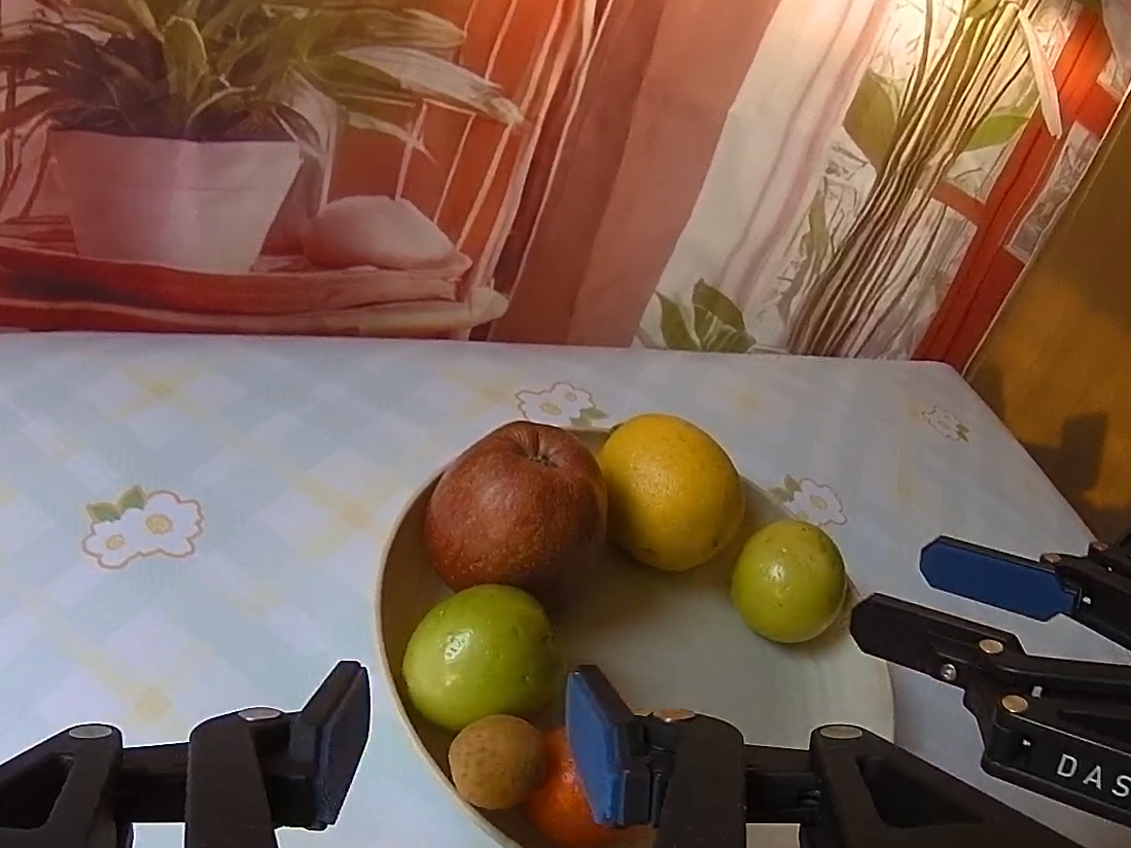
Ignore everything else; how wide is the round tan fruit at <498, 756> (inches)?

Around 1.0 inches

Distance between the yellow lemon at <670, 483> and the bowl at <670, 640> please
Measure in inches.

Around 2.3 inches

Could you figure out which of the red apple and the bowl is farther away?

The bowl

